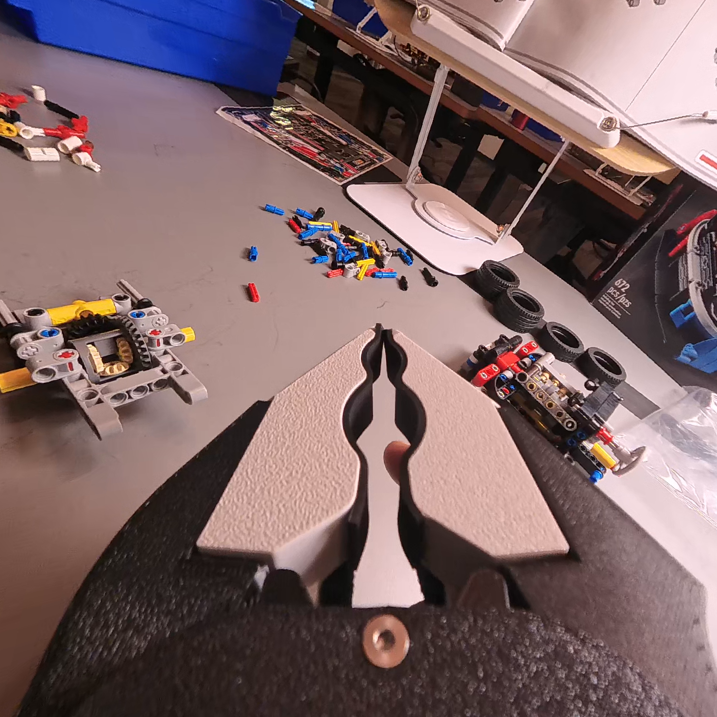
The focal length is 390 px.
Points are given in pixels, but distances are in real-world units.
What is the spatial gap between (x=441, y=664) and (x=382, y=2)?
0.499m

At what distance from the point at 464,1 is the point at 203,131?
0.271 meters

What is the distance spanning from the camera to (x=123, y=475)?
161 millimetres

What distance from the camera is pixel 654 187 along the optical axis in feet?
4.752

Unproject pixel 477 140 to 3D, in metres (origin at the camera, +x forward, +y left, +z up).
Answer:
(1.799, -0.564, 1.012)

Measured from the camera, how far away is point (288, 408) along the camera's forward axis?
3.75 inches

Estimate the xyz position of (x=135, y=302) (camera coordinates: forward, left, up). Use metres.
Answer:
(0.202, 0.108, 0.027)

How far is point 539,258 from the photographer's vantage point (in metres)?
2.001

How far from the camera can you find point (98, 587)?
0.200 feet

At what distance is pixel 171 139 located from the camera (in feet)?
1.240

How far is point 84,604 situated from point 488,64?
431 mm

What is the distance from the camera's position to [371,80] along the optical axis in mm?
1805

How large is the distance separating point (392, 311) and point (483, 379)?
0.324ft

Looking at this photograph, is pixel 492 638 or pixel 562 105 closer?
pixel 492 638

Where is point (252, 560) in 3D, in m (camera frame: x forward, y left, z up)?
(0.064, 0.017, -0.033)

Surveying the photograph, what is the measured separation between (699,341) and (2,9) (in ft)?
2.640

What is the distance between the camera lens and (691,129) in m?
0.308

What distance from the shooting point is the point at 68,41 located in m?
0.425

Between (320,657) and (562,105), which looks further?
(562,105)

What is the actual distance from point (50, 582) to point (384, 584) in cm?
11.6

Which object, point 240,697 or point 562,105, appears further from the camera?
point 562,105
